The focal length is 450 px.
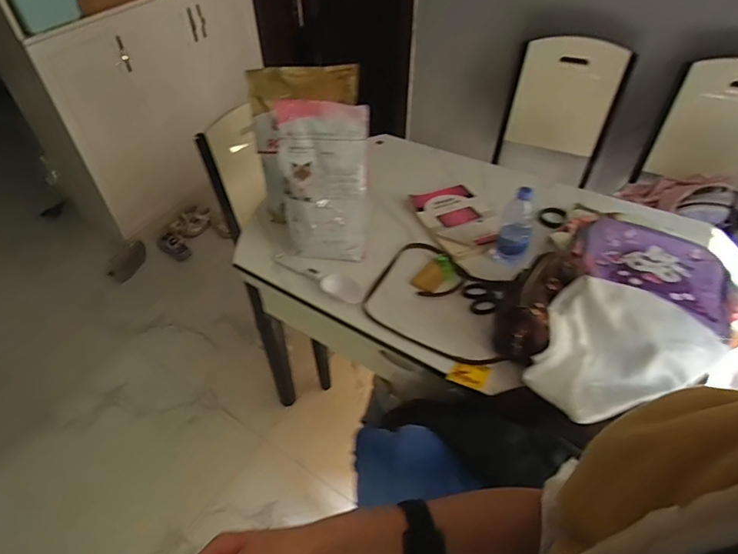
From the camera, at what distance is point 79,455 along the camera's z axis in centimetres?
150.4

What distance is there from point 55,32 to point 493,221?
167.2cm

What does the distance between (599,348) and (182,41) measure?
203.7cm

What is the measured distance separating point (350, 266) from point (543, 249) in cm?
43.6

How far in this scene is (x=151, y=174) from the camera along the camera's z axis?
2021mm

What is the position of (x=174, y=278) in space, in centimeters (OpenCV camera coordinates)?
(-90.5, 1.0, 200.8)

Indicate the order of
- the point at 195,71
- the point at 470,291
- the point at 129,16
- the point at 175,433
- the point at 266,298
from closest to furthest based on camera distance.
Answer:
the point at 470,291, the point at 266,298, the point at 175,433, the point at 129,16, the point at 195,71

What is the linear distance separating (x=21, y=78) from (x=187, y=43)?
2.306ft

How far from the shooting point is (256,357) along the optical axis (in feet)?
5.723

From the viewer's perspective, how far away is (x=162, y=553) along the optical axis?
4.099 ft

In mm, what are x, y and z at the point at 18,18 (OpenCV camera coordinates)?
(-1192, -879, 1420)

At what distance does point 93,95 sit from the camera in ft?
5.588

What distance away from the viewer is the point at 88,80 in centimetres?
167.4

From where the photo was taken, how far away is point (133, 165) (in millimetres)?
1949

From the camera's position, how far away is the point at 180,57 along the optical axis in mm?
1970

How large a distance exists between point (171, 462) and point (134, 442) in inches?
6.78

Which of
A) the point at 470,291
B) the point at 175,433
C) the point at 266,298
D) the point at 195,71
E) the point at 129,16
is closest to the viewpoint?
the point at 470,291

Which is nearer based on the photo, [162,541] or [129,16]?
[162,541]

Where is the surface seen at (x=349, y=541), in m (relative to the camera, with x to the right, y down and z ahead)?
(-0.017, 0.221, 0.377)

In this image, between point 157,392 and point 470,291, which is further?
point 157,392

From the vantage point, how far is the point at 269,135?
1002 millimetres

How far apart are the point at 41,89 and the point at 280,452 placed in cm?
160.4
